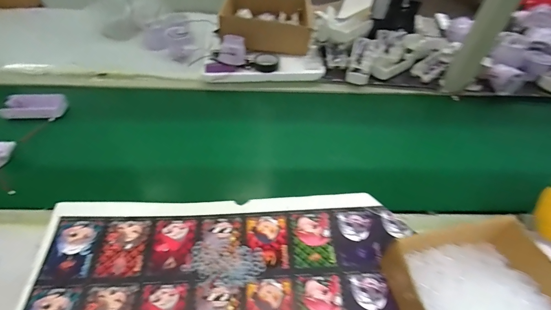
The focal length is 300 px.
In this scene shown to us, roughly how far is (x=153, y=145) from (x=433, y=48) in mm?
691

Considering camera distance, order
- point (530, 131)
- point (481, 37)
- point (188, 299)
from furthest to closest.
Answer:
point (530, 131) → point (481, 37) → point (188, 299)

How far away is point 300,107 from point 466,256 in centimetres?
48.0

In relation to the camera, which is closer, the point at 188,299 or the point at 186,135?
the point at 188,299

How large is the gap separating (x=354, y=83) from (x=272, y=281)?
1.526ft

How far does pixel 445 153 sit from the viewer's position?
0.67m

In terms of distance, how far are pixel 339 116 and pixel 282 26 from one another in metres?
0.27

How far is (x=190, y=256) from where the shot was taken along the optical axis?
0.41 m

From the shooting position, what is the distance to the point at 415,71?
681mm

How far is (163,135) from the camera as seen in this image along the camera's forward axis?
687 millimetres

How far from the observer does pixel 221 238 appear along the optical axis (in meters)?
0.43

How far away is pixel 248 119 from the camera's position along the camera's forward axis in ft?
2.37

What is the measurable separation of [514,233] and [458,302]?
12.3cm

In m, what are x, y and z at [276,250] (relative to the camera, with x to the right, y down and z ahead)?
(0.001, 0.136, 0.422)

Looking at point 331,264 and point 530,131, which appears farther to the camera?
point 530,131

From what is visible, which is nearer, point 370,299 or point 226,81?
point 370,299

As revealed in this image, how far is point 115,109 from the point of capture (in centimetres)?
63.8

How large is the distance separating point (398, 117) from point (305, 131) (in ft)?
0.77

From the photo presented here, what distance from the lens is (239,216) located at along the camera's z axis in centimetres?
45.3

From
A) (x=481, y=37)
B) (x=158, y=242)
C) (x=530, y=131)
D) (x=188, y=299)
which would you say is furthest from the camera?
(x=530, y=131)

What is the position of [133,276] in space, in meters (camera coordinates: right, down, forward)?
(-0.189, 0.162, 0.395)

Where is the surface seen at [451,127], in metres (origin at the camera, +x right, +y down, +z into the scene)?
(0.411, -0.064, 0.692)

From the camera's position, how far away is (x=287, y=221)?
44.9cm
